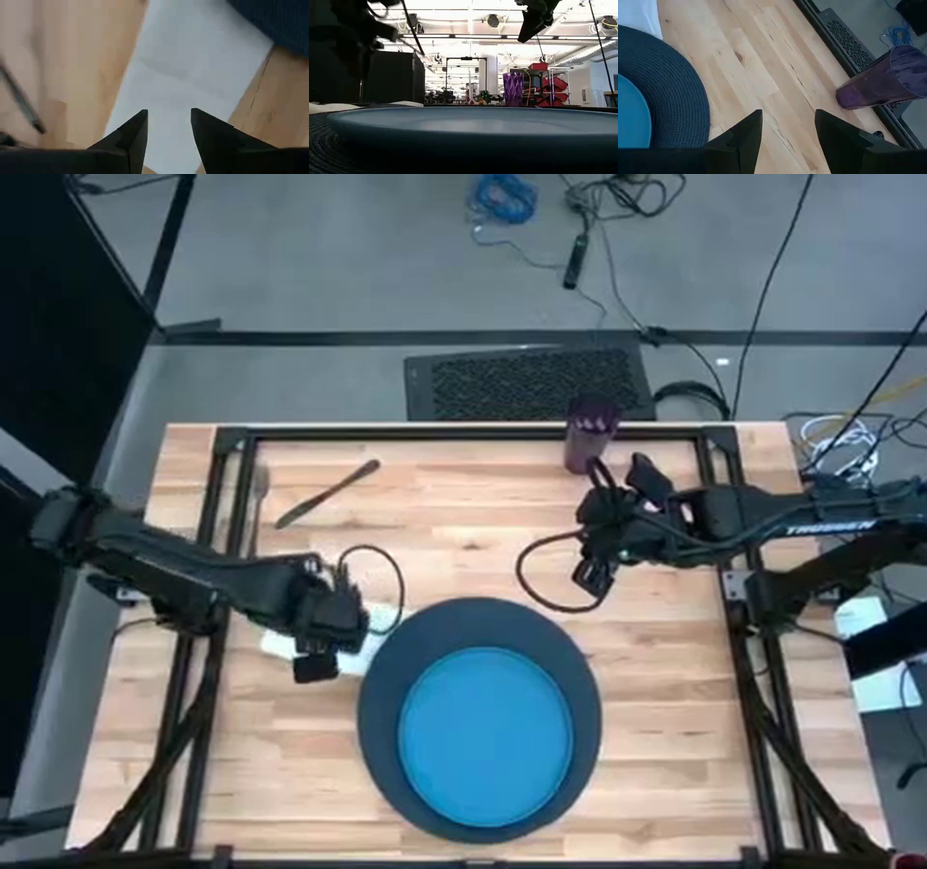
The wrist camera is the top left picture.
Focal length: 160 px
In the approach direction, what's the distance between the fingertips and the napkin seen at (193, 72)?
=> It's 7.9 centimetres.
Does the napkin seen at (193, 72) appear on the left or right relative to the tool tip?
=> That's right.
